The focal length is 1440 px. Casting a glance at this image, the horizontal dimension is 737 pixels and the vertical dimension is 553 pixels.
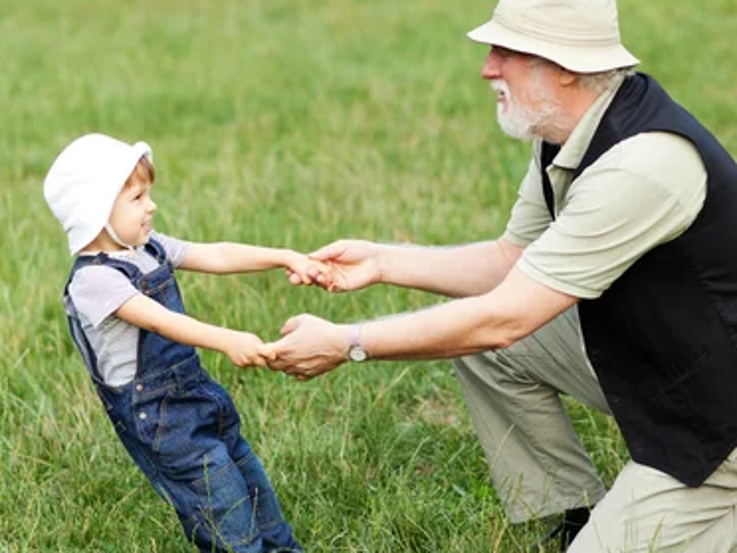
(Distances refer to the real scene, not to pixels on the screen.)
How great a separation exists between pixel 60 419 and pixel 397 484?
1.45 meters

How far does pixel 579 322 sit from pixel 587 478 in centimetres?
65

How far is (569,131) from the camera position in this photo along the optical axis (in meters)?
4.52

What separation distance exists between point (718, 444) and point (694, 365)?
0.28 metres

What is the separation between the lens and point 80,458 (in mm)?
5361

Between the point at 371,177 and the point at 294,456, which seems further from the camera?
the point at 371,177

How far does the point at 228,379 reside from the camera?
6.04 meters

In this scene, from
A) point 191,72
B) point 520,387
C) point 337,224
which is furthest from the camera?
point 191,72

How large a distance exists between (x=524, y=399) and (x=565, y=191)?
863 millimetres

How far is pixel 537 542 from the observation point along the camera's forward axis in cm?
490

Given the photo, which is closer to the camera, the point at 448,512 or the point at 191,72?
the point at 448,512

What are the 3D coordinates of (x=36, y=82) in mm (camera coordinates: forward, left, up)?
(12263, 2791, 1634)

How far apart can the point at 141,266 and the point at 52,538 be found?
3.67 ft

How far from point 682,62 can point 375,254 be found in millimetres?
7258

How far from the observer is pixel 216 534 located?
4466mm

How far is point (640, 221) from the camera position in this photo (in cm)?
421

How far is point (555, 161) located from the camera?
449cm

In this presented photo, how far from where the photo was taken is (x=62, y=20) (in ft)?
49.8

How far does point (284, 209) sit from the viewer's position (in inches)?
323

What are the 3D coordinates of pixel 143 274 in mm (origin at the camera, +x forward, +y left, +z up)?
(4365, 676, 6)

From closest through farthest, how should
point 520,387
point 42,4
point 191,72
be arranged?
point 520,387 → point 191,72 → point 42,4

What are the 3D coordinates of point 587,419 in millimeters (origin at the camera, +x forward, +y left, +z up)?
(5632, -862, -562)

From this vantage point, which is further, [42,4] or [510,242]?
[42,4]
